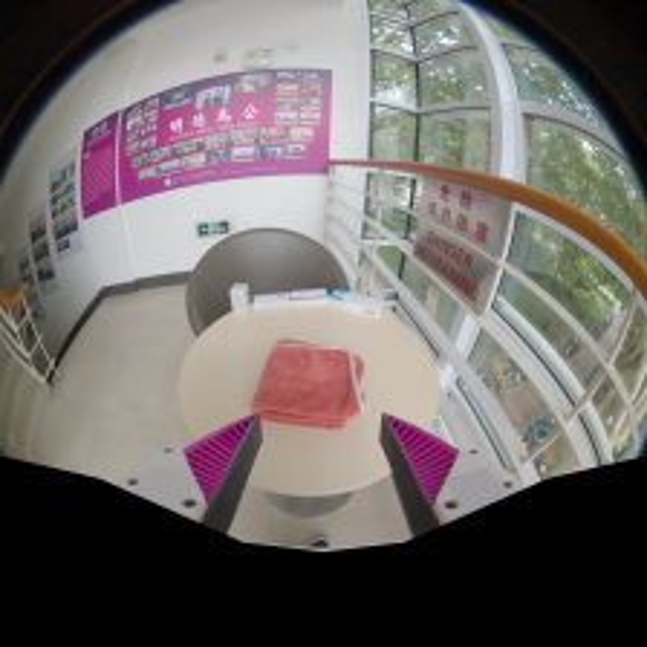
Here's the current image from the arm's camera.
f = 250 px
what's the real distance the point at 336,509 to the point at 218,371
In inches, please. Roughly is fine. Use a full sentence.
The point at 218,371 lies at a distance from the point at 336,509 of about 33 inches.
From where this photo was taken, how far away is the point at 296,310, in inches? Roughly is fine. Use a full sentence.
The point at 296,310 lies at roughly 28 inches from the camera.
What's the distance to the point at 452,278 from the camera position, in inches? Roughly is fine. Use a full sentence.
By my estimate, the point at 452,278 is 26 inches from the camera.
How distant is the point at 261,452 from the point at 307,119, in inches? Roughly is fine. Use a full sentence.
The distance separating the point at 307,119 and the point at 261,452 is roughly 96 inches.
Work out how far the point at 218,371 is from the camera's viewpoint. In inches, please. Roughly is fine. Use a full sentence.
The point at 218,371 appears at a camera distance of 20 inches.
